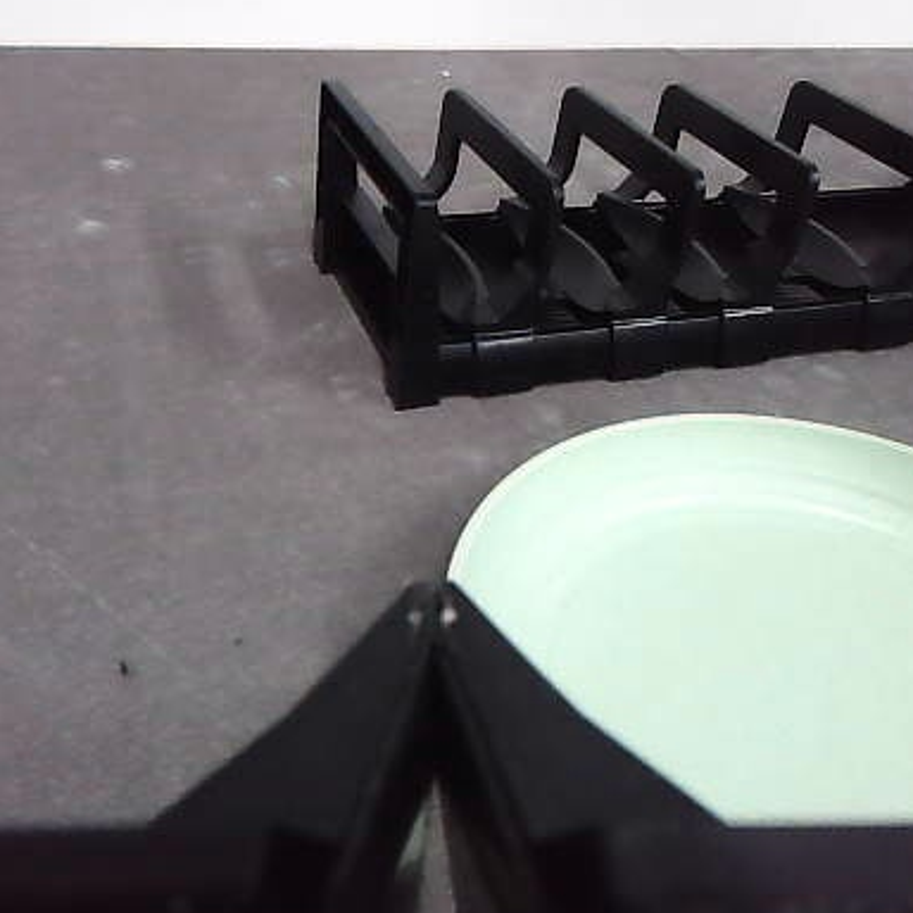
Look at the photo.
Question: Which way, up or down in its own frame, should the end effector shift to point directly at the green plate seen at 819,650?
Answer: down

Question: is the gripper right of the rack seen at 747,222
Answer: nope

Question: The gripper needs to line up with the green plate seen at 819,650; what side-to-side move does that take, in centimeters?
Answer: right by 10.5 centimeters

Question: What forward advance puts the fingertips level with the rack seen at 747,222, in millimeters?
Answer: 329 millimeters

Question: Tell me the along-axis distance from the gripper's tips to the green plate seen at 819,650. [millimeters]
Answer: 137 millimeters

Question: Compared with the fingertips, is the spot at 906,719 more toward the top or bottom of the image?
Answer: bottom

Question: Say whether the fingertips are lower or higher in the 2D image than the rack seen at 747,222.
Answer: lower

